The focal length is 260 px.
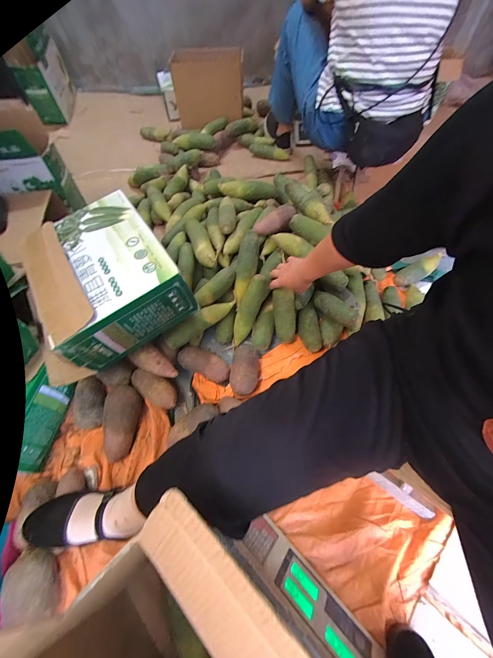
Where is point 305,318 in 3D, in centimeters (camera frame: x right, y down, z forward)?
(17.1, -3.0, 74.8)

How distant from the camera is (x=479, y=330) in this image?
0.701 ft

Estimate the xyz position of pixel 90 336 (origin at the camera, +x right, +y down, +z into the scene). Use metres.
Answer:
(-0.295, 0.014, 0.489)

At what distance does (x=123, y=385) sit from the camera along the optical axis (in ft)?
2.132

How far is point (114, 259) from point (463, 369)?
587 millimetres

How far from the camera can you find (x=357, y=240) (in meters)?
0.348

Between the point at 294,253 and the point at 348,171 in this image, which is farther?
the point at 348,171

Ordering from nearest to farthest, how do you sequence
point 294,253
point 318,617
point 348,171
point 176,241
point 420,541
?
point 318,617 → point 420,541 → point 294,253 → point 176,241 → point 348,171

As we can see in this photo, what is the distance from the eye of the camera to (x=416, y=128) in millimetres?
838

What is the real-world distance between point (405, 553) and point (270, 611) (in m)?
0.526

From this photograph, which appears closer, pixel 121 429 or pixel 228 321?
pixel 121 429

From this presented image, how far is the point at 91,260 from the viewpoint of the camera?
54.5 cm

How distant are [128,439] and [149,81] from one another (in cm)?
226.5

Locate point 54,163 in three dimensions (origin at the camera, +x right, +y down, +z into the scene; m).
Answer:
(-0.652, -0.563, 0.878)

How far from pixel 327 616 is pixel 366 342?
46.8 centimetres

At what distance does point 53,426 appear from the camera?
23.81 inches

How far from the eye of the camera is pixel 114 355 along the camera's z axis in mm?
558

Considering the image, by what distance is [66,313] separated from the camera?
1.596 ft

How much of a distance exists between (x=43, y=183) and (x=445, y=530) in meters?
1.473

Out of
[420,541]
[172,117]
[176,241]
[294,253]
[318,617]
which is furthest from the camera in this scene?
[172,117]

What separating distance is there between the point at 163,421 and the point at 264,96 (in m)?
2.400

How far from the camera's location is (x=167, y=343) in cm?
65.5

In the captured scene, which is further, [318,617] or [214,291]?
[214,291]
